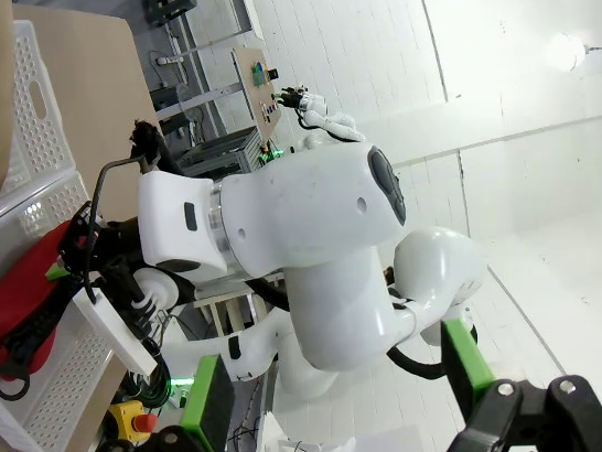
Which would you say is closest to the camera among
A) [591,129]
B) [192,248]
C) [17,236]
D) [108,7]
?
[192,248]

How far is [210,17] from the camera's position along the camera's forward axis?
342.0 centimetres

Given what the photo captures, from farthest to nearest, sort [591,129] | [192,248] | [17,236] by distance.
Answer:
1. [591,129]
2. [17,236]
3. [192,248]

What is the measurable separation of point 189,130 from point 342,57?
1.628m

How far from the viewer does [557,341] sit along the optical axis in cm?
252.4

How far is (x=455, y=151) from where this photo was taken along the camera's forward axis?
3742mm

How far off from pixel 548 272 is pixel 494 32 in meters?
2.347

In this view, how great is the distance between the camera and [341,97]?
3672mm

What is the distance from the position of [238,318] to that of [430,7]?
3.216 meters

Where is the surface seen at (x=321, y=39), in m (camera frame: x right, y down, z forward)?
(0.182, -1.748, 3.463)

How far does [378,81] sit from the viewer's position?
11.705 feet

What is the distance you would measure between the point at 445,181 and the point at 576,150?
1557mm

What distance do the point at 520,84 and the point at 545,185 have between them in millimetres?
1136

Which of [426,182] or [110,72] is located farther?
[426,182]

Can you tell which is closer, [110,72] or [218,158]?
[110,72]

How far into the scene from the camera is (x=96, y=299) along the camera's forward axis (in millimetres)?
243

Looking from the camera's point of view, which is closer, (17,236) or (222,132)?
(17,236)

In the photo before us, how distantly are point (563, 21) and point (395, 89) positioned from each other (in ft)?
6.516

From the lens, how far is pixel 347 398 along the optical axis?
2.916 metres

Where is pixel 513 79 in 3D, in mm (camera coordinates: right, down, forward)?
(2078, -1451, 3377)

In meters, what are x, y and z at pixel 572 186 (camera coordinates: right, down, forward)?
(3.000, -0.447, 3.702)

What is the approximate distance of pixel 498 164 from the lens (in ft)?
12.249

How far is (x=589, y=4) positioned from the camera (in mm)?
2890
